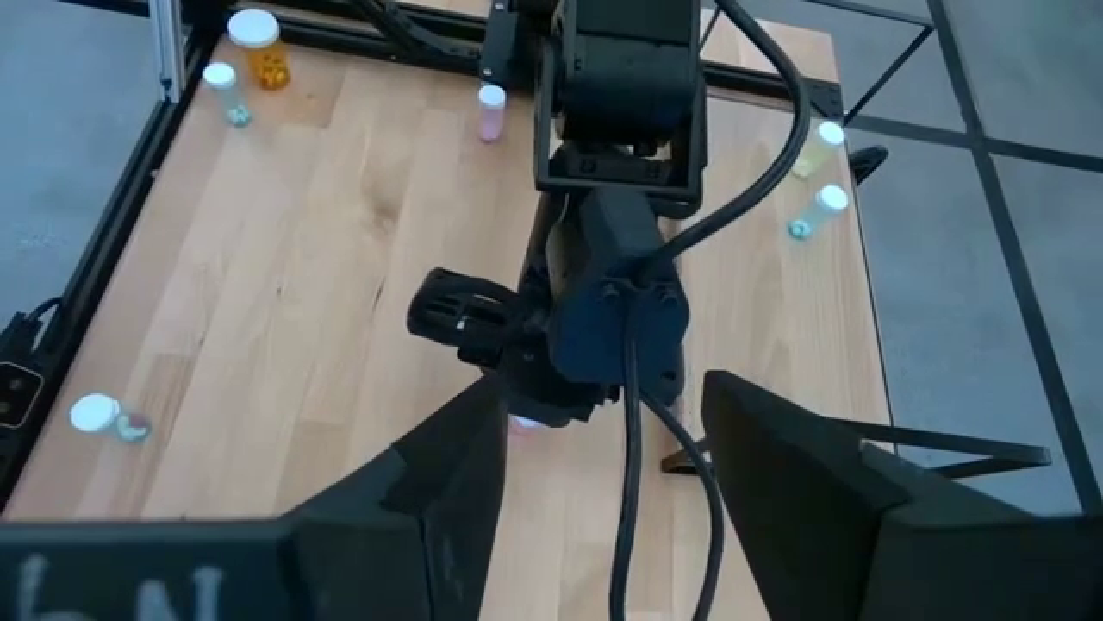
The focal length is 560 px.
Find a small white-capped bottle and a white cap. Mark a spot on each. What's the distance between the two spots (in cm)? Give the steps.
Small white-capped bottle: pixel (829, 204), depth: about 51.5 cm
White cap: pixel (254, 26), depth: about 54.3 cm
Difference in the image plane: about 58.1 cm
Depth difference = 54.3 - 51.5 = 2.8 cm
Distance = sqrt(difference in the image plane^2 + depth difference^2) = sqrt(58.1^2 + 2.8^2) = 58.2 cm
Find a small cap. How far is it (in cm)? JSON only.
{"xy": [219, 76], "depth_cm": 52.0}
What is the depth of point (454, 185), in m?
0.583
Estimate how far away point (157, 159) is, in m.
0.546
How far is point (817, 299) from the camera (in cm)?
54.1
